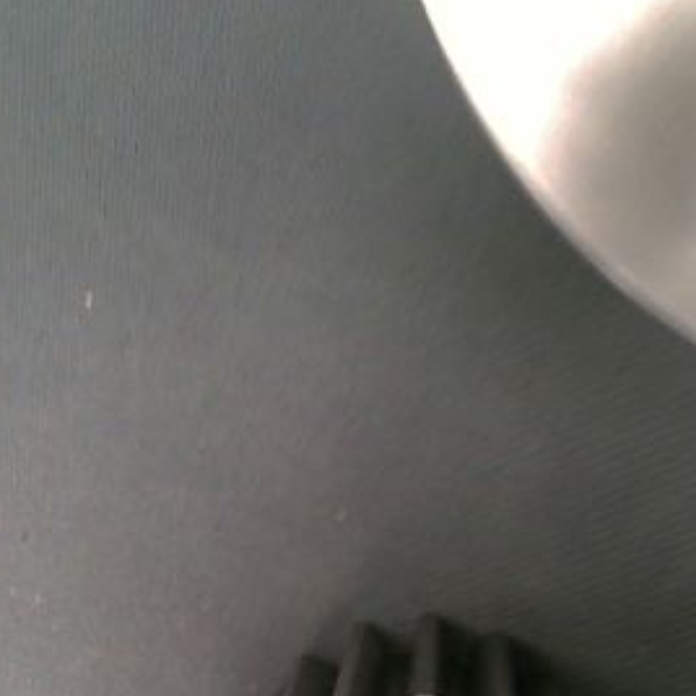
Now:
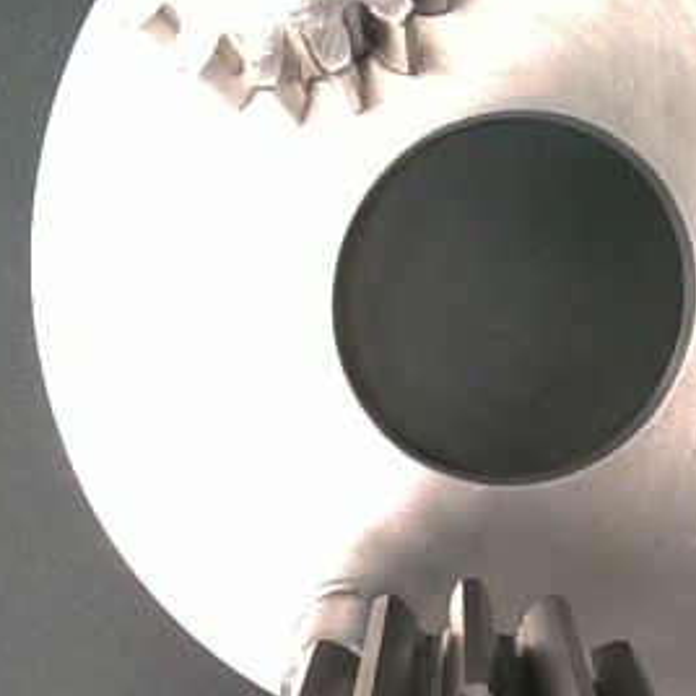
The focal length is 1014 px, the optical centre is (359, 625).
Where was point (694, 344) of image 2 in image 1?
out of view
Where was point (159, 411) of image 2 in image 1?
out of view
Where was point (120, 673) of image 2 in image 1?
[421, 313]
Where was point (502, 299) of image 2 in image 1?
out of view
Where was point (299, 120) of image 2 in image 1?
out of view
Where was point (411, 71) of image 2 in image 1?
out of view
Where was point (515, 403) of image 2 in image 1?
out of view
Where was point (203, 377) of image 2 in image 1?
out of view
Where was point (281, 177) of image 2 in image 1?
out of view
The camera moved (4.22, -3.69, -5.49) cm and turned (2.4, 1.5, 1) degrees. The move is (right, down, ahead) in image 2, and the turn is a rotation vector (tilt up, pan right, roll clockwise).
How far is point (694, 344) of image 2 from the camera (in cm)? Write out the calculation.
In image 1: out of view, so can't triangulate
Depth by eye ≈ 13.8 cm
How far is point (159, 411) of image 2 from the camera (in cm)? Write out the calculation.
In image 1: out of view, so can't triangulate
Depth by eye ≈ 14.5 cm
